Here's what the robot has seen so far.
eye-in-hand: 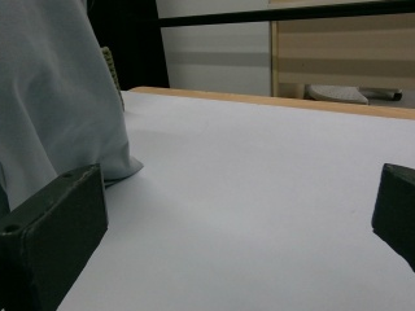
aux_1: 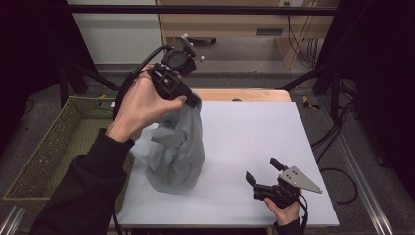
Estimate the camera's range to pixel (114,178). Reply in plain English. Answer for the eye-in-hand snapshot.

The distance between the lens and pixel (114,178) is 33.0 centimeters.

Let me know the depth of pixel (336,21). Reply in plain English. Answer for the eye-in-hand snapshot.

From the lens, pixel (336,21) is about 123.7 centimeters away.

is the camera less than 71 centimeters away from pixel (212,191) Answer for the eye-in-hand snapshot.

Yes

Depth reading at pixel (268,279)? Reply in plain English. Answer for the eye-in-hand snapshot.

Pixel (268,279) appears at a camera distance of 19.7 centimeters.

